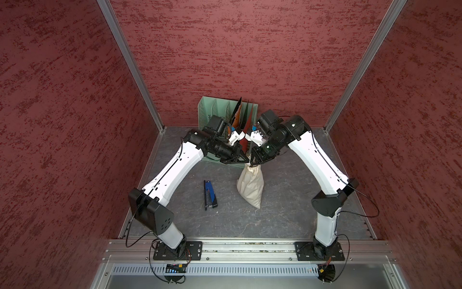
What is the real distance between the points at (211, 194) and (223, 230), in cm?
17.8
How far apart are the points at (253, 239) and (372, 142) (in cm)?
74.9
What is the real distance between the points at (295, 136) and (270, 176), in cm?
55.2
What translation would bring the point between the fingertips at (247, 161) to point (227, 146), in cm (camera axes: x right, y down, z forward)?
-7.8, -6.2, -6.9
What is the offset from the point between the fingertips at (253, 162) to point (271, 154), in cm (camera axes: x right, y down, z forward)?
5.5, -4.1, -10.1
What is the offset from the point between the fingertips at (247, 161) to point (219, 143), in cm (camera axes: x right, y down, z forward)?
-10.7, -7.3, -9.0
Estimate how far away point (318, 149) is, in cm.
48.5
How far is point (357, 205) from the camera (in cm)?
93.1
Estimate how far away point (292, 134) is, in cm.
48.0
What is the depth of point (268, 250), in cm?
76.8
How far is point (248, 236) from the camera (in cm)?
79.8
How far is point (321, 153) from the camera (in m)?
0.484
